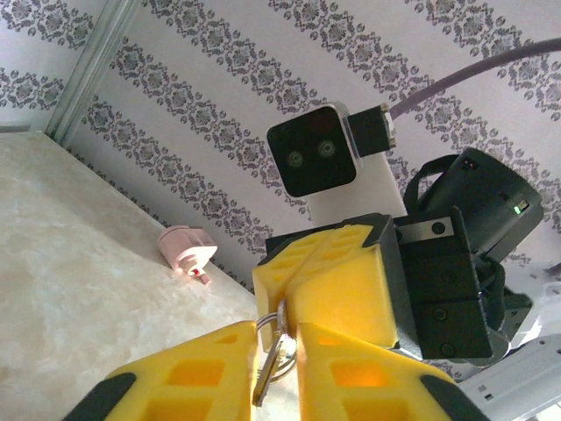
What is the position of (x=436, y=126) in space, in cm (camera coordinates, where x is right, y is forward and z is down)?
(29.0, 61.9, -15.2)

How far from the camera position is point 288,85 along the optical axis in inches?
25.16

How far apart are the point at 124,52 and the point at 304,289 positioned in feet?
2.40

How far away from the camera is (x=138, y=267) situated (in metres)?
0.53

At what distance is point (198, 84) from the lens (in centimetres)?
66.8

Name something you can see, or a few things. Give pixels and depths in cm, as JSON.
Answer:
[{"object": "padlock", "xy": [185, 249], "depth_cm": 56.2}]

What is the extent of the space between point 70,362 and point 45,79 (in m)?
0.53

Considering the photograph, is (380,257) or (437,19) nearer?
(380,257)

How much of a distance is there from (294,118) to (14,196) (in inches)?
19.48

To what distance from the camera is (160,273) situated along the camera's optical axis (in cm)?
55.4

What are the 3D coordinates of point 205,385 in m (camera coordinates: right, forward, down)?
(-0.015, 0.071, 0.036)

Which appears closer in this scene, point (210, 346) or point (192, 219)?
point (210, 346)

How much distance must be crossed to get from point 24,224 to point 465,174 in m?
0.52

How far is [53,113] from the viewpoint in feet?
2.29

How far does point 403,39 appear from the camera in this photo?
1.936 ft

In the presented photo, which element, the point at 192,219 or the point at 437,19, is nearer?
the point at 437,19

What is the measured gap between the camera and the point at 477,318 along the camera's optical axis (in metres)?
0.14

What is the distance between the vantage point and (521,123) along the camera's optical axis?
59.3cm
